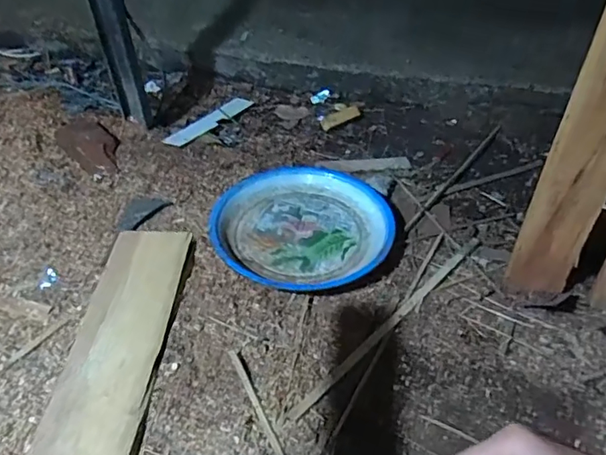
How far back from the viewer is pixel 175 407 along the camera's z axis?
0.914 m

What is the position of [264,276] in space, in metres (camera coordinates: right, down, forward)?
(-0.078, 0.099, 1.072)

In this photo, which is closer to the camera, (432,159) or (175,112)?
(432,159)

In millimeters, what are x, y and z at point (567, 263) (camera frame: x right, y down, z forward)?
(480, 65, 961)

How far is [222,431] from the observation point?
875 mm

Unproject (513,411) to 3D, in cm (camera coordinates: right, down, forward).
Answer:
(35.3, 30.7, 88.7)

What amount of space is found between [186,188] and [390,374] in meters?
0.666

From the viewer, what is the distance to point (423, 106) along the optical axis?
155.9cm

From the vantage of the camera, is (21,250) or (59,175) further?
(59,175)

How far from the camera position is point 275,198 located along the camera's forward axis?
4.127 ft

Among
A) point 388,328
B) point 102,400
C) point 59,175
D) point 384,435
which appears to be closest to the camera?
point 102,400

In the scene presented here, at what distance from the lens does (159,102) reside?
5.436 ft

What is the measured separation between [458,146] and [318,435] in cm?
90.8

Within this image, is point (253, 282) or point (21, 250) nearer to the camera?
point (253, 282)

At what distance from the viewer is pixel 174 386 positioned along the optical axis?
93.9cm

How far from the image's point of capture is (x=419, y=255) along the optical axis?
44.67 inches

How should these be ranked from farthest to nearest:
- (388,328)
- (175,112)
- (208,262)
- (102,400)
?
(175,112), (208,262), (388,328), (102,400)

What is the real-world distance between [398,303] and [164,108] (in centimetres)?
102.9

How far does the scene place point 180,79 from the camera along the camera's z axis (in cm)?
169.0

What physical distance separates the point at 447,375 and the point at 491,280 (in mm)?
242

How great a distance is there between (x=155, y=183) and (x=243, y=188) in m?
0.220

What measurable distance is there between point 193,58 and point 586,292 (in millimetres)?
1323

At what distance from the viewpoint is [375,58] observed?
1904 millimetres
